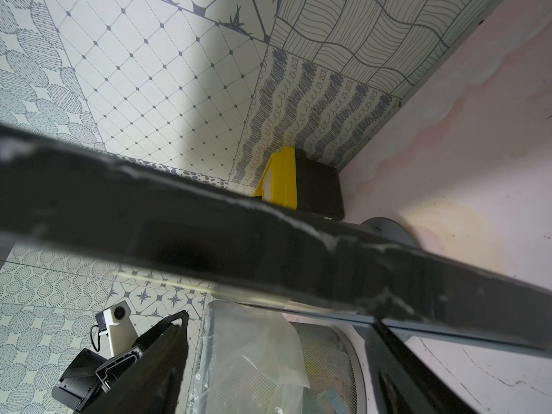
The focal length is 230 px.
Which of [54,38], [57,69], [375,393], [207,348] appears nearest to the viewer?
[375,393]

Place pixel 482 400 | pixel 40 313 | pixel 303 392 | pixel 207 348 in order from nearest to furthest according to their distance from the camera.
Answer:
pixel 482 400
pixel 207 348
pixel 303 392
pixel 40 313

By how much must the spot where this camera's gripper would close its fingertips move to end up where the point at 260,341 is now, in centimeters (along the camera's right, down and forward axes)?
(-2.3, 13.9, 25.7)

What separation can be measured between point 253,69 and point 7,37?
1.388ft

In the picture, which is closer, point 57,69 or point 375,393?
point 375,393

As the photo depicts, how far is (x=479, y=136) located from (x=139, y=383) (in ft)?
1.282

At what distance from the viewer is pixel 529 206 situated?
23.6cm

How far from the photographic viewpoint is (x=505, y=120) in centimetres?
26.6

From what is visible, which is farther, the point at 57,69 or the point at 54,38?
the point at 57,69

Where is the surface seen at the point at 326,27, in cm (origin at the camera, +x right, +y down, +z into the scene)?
(7.7, -25.9, 35.3)

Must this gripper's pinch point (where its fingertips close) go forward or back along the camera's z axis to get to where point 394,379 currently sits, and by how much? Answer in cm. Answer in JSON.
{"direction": "back", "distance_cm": 2.1}

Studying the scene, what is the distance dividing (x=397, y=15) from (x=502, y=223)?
0.977ft

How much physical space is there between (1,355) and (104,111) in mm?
770

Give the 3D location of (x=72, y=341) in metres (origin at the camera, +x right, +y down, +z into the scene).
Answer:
(-0.666, 0.407, 0.757)

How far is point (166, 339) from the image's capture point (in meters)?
0.081

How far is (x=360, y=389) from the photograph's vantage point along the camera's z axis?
39.6cm

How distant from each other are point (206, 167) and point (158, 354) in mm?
639

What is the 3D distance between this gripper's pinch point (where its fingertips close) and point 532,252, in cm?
28.4

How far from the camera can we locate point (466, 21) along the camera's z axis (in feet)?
1.106

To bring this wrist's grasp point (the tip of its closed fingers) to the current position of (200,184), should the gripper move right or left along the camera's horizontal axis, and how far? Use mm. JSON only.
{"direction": "left", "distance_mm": 16}

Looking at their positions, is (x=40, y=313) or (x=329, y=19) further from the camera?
(x=40, y=313)

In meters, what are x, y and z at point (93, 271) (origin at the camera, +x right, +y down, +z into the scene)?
(-0.678, 0.221, 0.854)

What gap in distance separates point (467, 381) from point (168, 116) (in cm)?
64.3

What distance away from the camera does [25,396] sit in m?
0.673

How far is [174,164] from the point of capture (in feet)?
2.172

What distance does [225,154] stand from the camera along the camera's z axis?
0.617 meters

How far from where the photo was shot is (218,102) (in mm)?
482
